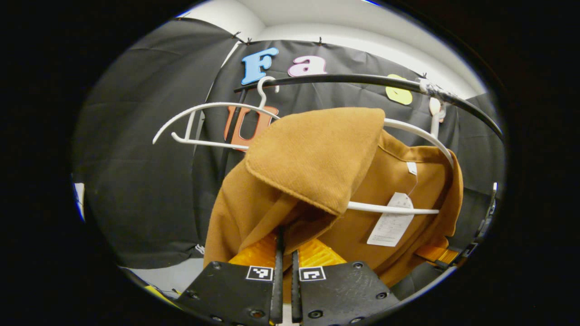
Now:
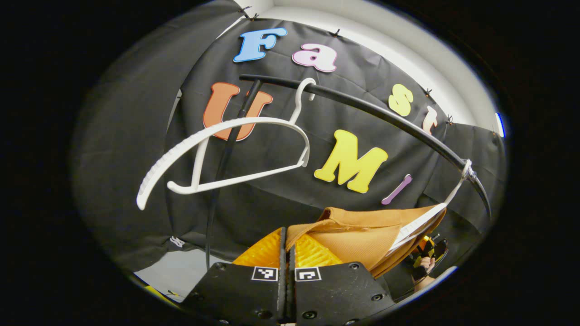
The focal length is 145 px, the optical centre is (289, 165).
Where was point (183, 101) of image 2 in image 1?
[207, 122]
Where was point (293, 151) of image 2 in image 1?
hidden
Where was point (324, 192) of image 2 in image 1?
hidden
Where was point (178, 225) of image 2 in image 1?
[204, 233]
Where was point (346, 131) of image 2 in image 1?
hidden
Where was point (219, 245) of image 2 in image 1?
hidden
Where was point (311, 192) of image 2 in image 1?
hidden
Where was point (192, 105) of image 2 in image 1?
[215, 125]
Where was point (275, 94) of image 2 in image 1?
[279, 106]
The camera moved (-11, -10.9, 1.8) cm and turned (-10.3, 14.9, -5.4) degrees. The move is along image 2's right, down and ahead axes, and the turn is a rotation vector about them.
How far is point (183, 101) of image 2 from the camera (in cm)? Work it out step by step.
Match in image 1: (207, 122)
Lens distortion: too large to triangulate
Estimated depth: about 52.2 cm
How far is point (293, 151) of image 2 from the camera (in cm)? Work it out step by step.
Match in image 1: hidden, so can't triangulate
Estimated depth: about 61.8 cm
